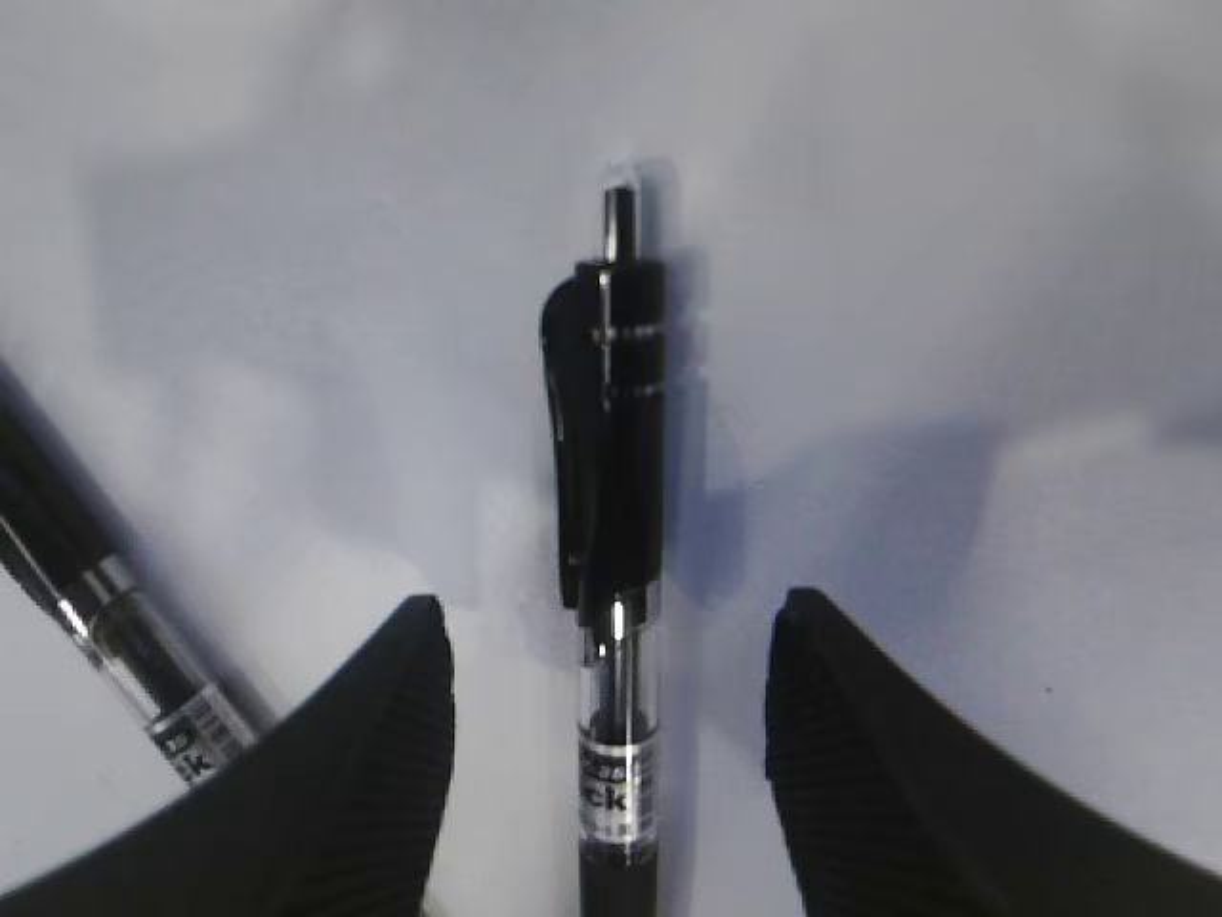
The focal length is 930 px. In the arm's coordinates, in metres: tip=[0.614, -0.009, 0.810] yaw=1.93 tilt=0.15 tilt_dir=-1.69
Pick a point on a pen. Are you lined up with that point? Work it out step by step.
Pen: at (615, 572)
Spot straight below the gripper: (610, 601)
Offset right in the picture ~ 0.000 m
Offset up in the picture ~ 0.004 m
Picture right, in the arm's axes = (cos(yaw), sin(yaw)) = (cos(1.93), sin(1.93)) = (-0.352, 0.936)
Picture up, in the arm's axes = (-sin(yaw), cos(yaw)) = (-0.936, -0.352)
Move = offset right * picture right + offset up * picture up = 0.000 * (-0.352, 0.936) + 0.004 * (-0.936, -0.352) = (-0.004, -0.001) m
Goal = tip + move = (0.614, -0.009) + (-0.004, -0.001) = (0.610, -0.010) m
Length of the move = sqrt((-0.004)**2 + (-0.001)**2) = 0.004 m
Lined up (within 0.02 m)? 0.004 < 0.02, so yes
